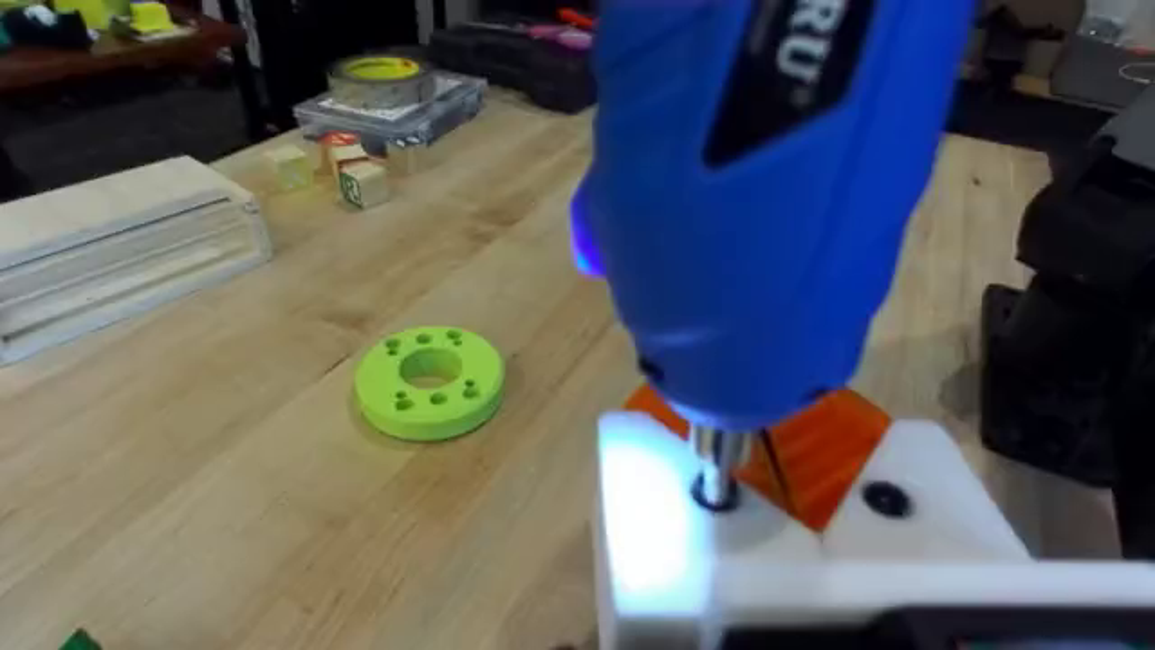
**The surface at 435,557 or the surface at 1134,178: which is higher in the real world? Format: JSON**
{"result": "surface at 1134,178"}

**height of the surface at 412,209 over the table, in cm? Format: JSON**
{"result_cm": 0.0}

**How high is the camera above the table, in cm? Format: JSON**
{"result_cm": 28.4}

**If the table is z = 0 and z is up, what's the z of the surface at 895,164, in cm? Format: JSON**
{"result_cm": 25.5}

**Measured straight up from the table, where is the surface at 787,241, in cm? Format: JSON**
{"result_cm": 24.7}

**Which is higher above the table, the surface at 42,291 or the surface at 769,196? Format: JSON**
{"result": "surface at 769,196"}

